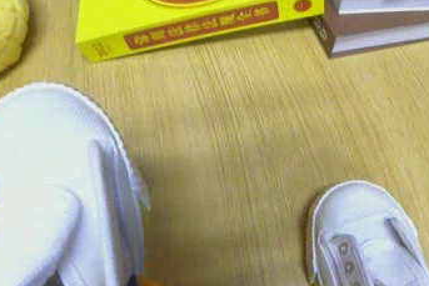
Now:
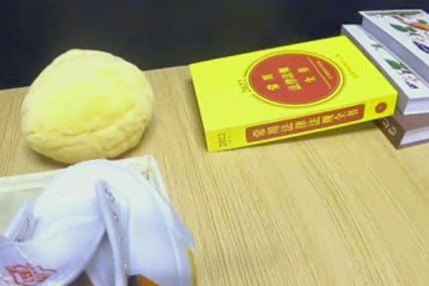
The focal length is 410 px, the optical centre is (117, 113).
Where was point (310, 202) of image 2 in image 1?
[191, 128]
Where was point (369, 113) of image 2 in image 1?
[286, 11]
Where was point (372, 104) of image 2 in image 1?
[288, 0]
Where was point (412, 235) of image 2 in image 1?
[318, 180]
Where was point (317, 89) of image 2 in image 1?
out of view
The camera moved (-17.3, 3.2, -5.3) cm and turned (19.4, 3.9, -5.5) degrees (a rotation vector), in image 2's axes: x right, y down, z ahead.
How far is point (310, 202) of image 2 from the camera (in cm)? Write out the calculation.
In image 1: (191, 128)
Lens distortion: too large to triangulate
Depth by eye ≈ 39.9 cm
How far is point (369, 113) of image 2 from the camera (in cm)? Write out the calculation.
In image 1: (286, 11)
Lens distortion: too large to triangulate
Depth by eye ≈ 44.9 cm
